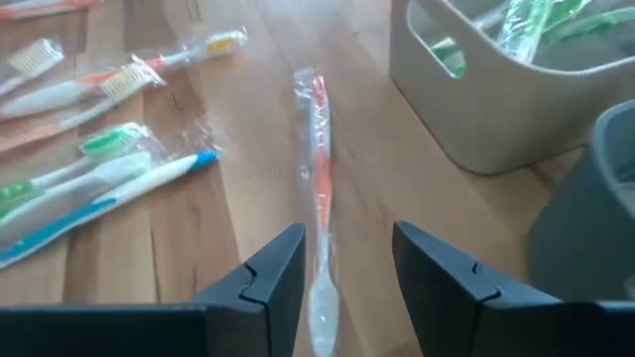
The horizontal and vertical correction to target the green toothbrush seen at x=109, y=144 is 5.4 inches left and 0.3 inches up.
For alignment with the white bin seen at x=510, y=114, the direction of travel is right.
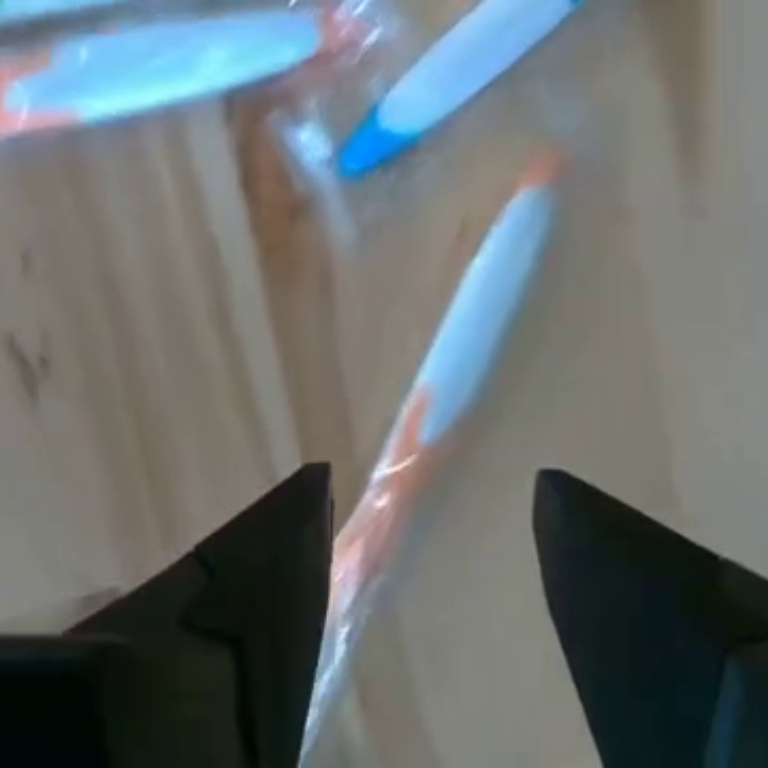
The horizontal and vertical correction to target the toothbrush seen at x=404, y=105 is 0.1 inches left and 2.4 inches up.
